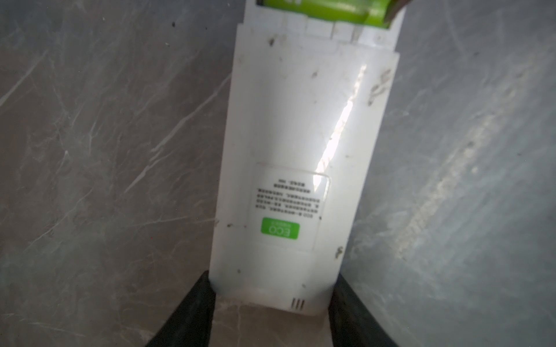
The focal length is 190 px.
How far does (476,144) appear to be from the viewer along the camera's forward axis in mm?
71

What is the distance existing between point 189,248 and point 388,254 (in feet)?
0.370

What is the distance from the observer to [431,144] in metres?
0.075

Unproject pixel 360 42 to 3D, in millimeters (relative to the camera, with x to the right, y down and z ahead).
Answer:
(30, -40, 64)

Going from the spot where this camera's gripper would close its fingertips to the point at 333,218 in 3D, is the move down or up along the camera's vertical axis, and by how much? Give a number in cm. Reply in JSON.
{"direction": "up", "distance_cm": 3.3}

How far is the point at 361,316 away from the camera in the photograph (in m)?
0.068

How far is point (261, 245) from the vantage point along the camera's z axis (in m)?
0.080

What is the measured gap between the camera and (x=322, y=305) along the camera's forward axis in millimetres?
84

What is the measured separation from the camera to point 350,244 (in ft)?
0.300

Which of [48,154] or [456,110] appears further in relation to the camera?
[48,154]

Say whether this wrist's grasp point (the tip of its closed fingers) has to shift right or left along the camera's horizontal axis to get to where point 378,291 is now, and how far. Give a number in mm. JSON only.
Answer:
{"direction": "right", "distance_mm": 51}

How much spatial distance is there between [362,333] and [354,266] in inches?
1.26

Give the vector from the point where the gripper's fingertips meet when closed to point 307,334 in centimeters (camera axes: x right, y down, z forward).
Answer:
(2.1, 3.3, 1.3)

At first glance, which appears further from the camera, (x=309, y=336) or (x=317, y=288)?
(x=309, y=336)

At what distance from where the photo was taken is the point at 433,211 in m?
0.078

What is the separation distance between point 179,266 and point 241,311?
0.049 m

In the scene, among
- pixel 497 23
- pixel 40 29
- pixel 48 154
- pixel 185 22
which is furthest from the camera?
pixel 48 154

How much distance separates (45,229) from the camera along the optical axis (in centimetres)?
18.4

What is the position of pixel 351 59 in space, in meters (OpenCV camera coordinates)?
(0.027, -0.034, 0.064)

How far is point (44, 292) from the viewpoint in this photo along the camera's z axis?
205 millimetres

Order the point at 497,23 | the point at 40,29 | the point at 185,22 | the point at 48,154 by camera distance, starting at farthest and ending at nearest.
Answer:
the point at 48,154
the point at 40,29
the point at 185,22
the point at 497,23

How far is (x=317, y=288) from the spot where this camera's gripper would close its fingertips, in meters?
0.024

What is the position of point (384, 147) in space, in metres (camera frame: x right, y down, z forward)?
(0.047, -0.009, 0.081)

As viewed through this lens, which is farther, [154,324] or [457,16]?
[154,324]

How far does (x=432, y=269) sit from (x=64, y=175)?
25.3 centimetres

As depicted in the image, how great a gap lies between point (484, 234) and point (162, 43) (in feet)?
0.561

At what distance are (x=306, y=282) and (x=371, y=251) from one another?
0.108 feet
